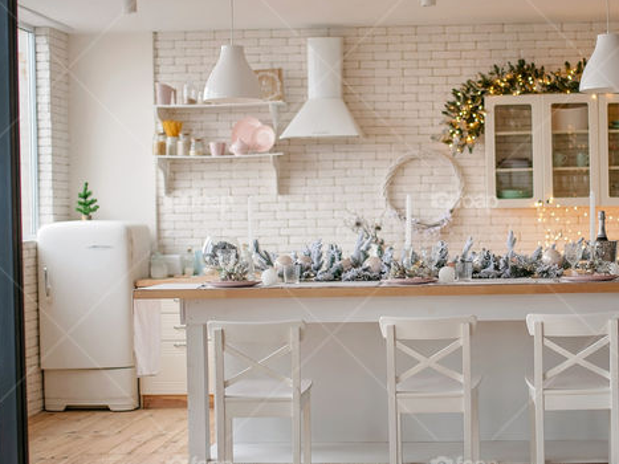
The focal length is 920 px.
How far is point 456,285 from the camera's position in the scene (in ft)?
13.8

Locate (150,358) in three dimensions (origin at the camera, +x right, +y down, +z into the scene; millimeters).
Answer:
(-931, 753, 5676)

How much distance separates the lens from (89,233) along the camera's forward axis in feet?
22.6

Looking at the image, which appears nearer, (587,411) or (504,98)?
(587,411)

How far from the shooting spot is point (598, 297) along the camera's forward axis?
13.6ft

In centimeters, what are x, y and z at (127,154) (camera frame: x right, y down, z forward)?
(-143, -62, 766)

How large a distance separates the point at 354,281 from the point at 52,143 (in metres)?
3.77

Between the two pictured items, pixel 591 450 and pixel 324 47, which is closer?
pixel 591 450

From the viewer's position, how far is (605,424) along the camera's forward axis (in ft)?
14.4

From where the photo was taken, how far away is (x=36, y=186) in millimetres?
7435

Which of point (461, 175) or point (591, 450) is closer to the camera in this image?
point (591, 450)

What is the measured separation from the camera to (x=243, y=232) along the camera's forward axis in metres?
7.58

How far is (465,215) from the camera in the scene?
287 inches

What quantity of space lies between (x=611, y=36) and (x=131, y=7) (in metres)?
3.27

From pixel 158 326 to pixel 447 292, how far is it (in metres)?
2.74

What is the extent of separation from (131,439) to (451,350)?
2.94 m

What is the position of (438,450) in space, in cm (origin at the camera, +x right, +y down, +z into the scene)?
(63, 106, 446)

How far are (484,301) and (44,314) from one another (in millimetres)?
3879

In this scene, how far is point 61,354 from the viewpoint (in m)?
6.97

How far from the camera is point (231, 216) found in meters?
7.59

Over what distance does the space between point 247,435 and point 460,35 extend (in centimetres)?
387
